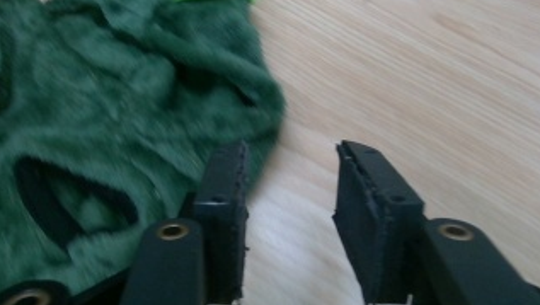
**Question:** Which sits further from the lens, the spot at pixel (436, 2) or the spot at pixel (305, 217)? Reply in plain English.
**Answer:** The spot at pixel (436, 2) is further.

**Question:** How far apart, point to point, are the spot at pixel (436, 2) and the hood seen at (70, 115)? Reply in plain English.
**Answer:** I'd say 186mm.

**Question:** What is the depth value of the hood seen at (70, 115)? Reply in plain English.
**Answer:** The camera is 154mm from the hood seen at (70, 115).

